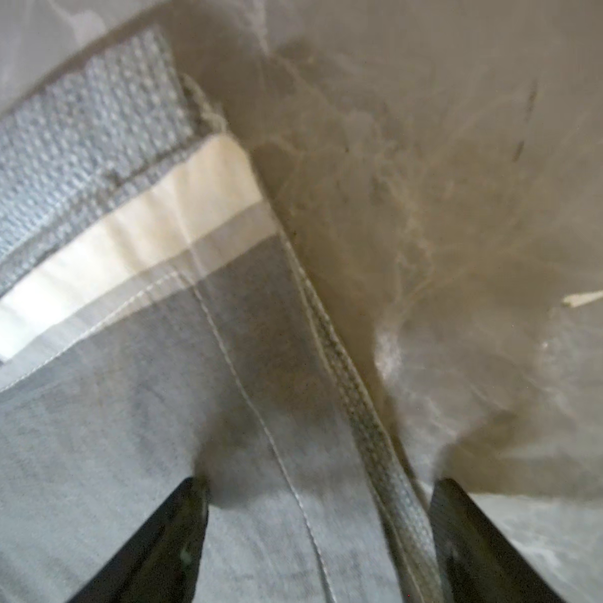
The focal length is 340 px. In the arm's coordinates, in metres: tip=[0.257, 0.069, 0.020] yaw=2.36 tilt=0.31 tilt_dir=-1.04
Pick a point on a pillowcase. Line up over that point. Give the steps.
Pillowcase: at (133, 417)
Spot straight below the gripper: (315, 486)
Gap right in the image ≈ -0.053 m
Gap up in the image ≈ 0.016 m
Image right, in the arm's axes = (cos(yaw), sin(yaw)) = (cos(2.36), sin(2.36)) = (-0.710, 0.704)
Image up, in the arm's axes = (-sin(yaw), cos(yaw)) = (-0.704, -0.710)
Move = gap right × image right + gap up × image up = -0.053 × (-0.710, 0.704) + 0.016 × (-0.704, -0.710) = (0.026, -0.049) m
Target = tip + move = (0.257, 0.069) + (0.026, -0.049) = (0.283, 0.020) m
Length of the move = √(0.026² + (-0.049)²) = 0.055 m
Already lined up (within 0.02 m)? 0.055 ≥ 0.02, so no
